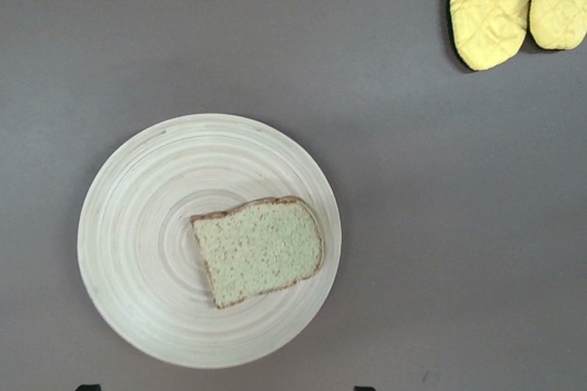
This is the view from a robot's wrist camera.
Could a parallel gripper set to 10 cm close around the plate? Return a boolean. -> False
